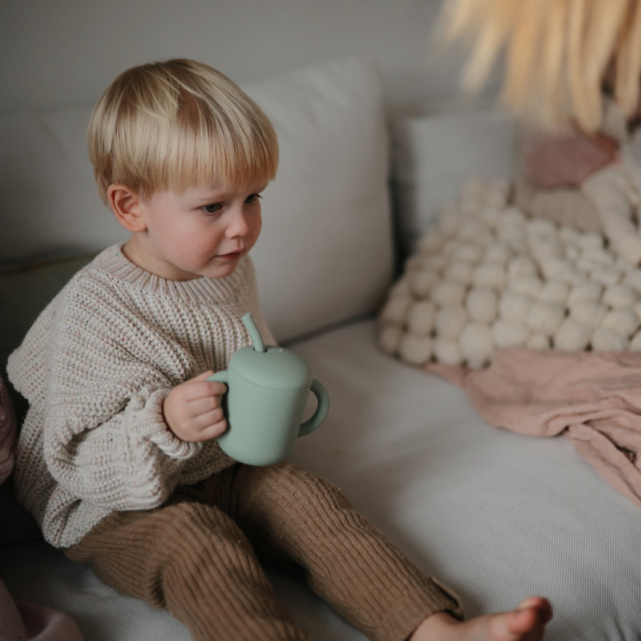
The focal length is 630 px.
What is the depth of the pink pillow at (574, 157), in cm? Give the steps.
Opposite edges: (519, 160), (615, 158)
Actual size: about 20.6 cm
Apparent size = sqrt((615 - 519)^2 + (160 - 158)^2) = 96 px
Distance from the camera = focal length * actual size / apparent size = 630 * 20.6 / 96 = 135.2 cm
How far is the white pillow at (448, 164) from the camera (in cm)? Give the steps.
Opposite edges: (409, 117), (409, 250)
Actual size: about 30.7 cm
Apparent size = 250 - 117 = 133 px
Distance from the camera = focal length * actual size / apparent size = 630 * 30.7 / 133 = 145.4 cm
